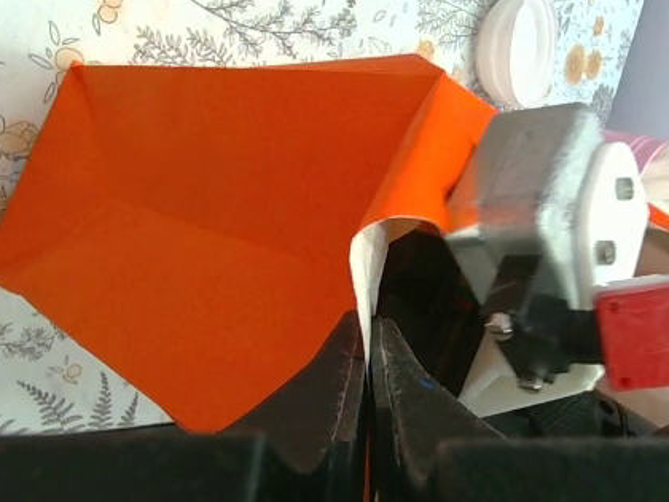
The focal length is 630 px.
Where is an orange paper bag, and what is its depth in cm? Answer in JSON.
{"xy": [185, 217], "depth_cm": 21.4}
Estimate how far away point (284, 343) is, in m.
0.164
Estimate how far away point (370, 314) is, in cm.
13.0
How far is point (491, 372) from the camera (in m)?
0.162
